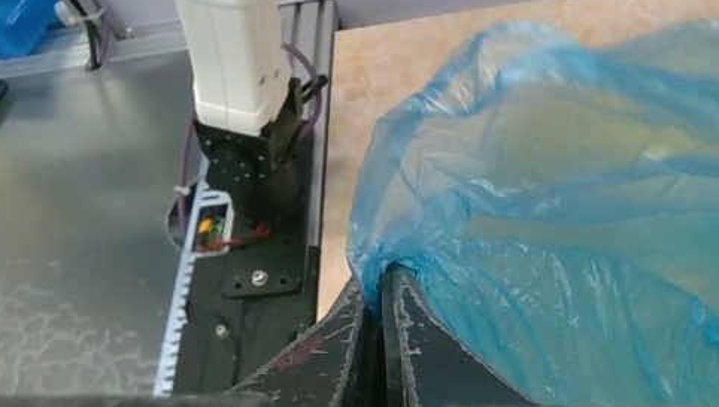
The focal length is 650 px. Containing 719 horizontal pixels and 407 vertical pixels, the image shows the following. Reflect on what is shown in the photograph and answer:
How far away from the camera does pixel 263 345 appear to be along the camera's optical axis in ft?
1.727

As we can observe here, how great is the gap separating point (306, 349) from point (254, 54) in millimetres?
362

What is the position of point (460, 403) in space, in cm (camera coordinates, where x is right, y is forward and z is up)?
(1.2, 7.6, -2.4)

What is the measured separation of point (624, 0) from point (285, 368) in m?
0.706

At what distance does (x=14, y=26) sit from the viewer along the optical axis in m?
0.834

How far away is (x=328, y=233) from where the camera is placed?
0.587m

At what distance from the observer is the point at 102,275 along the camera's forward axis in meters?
0.612

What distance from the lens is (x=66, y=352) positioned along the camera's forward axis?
22.41 inches

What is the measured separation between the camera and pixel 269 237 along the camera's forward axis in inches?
23.18

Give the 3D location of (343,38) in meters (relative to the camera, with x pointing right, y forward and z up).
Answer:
(-0.017, 0.746, 0.192)

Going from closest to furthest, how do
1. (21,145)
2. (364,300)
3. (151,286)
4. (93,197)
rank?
(364,300) < (151,286) < (93,197) < (21,145)

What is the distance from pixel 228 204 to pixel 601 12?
0.441 metres

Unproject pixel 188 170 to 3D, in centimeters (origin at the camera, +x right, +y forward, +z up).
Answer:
(-17.3, 66.8, 3.4)

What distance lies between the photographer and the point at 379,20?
814mm

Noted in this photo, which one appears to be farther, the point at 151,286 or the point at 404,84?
the point at 404,84

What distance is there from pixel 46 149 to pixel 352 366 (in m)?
0.738

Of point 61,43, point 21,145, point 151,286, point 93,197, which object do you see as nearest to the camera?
point 151,286

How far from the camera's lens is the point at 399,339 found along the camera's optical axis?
0.100m

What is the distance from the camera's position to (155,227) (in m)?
0.632

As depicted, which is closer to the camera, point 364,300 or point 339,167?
point 364,300

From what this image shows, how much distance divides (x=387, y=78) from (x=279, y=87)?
8.85 inches

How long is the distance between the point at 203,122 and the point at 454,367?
16.93 inches

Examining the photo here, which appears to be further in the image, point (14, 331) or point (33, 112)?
point (33, 112)
